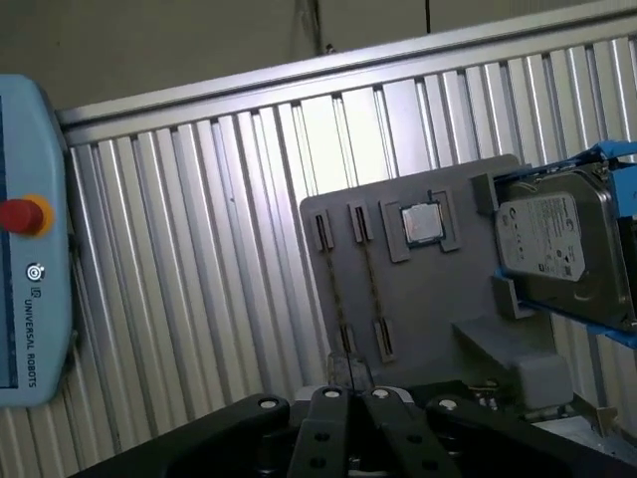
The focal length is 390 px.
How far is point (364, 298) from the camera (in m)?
0.37
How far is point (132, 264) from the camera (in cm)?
37.9
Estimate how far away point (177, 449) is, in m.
0.08
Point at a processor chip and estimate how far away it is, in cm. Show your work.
Pixel: (421, 218)
Endpoints: (419, 204), (425, 243)
Size in the image = sqrt((425 - 419)^2 + (243 - 204)^2) = 39 px
True size: about 3.6 cm
Distance from the camera = focal length * true size / size in the image = 390 * 3.6 / 39 = 36.0 cm
